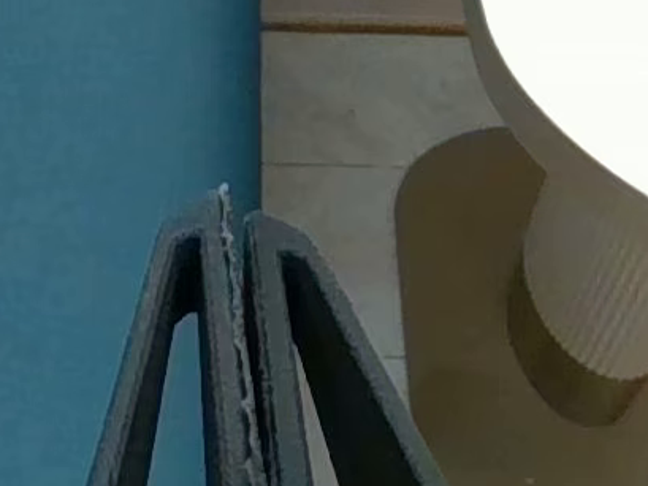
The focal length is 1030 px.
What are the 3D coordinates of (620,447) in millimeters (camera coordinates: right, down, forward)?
(330, 235, 1247)

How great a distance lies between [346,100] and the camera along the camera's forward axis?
1.625m

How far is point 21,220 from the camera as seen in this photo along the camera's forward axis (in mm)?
721

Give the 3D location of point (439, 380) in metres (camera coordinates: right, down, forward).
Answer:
(0.132, 0.166, 1.278)

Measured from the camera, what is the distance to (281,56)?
170.0cm

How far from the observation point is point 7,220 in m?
0.720

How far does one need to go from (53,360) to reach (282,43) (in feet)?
3.779

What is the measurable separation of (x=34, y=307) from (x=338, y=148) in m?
0.921

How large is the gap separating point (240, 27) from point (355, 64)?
2.578ft

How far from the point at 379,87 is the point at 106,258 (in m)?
1.003

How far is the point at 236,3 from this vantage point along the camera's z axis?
0.942 metres

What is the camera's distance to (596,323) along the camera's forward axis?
1.121 meters

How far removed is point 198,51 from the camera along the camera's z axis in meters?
0.874

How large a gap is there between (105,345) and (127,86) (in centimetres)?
26.6

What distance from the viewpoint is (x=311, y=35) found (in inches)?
68.25

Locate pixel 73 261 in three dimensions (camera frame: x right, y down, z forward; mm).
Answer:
(-175, 13, 701)

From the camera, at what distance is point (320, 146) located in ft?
5.067

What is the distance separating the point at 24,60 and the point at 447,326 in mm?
684
